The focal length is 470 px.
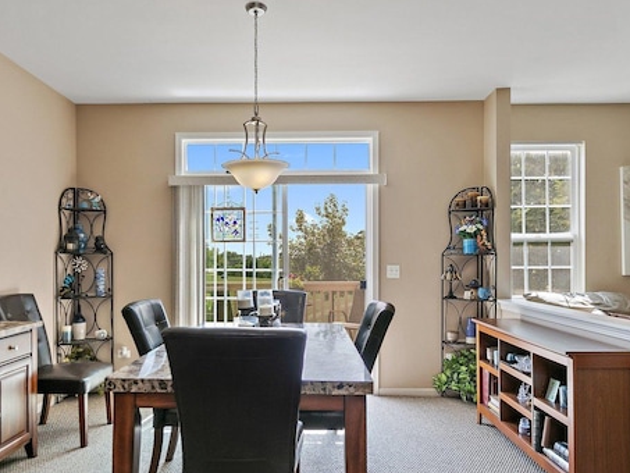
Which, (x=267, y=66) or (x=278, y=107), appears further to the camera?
(x=278, y=107)

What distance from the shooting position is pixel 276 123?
4426 mm

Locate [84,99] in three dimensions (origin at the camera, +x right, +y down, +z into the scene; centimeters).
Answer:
(-210, -124, 422)

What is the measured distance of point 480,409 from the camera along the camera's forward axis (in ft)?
11.7

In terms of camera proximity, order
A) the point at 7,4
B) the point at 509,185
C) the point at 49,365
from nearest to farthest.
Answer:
the point at 7,4, the point at 49,365, the point at 509,185

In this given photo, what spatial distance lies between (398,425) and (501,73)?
284cm

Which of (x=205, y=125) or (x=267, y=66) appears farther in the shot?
(x=205, y=125)

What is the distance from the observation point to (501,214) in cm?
415

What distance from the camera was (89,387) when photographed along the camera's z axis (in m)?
2.97

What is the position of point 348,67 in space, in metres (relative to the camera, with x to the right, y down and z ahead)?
(0.25, -1.28, 3.67)

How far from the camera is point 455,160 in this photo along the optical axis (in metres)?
4.44

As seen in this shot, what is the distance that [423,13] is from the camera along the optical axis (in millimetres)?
2917

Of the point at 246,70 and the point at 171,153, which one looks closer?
the point at 246,70

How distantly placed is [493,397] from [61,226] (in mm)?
3813

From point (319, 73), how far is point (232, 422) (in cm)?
289

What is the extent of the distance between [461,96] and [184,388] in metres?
3.72

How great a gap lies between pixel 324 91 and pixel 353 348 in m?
2.52

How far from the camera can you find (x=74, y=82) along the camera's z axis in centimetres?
383

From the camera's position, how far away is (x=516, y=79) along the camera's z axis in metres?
4.02

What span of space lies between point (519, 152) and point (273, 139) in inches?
93.2

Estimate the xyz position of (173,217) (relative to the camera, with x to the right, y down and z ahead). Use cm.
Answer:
(-132, -17, 429)

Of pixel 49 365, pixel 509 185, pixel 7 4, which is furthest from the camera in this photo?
pixel 509 185

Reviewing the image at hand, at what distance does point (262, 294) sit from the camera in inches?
117
